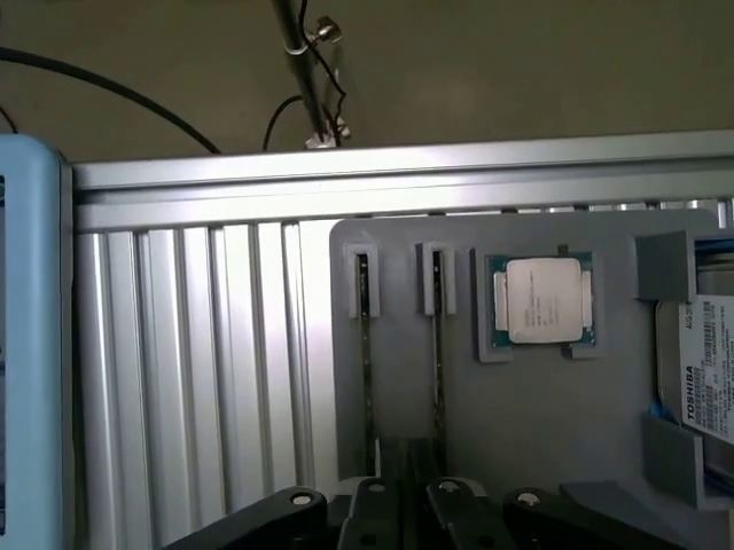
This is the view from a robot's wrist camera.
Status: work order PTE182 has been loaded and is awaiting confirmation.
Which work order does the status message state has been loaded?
PTE182

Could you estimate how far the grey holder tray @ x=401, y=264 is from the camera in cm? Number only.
23.7

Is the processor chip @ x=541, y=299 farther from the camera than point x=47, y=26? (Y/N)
N

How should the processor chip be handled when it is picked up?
It should be held gently by its edges, without touching the contacts on its underside.

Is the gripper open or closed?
The gripper appears to be closed or nearly closed, as its fingers are close together.

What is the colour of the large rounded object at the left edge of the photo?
Light blue

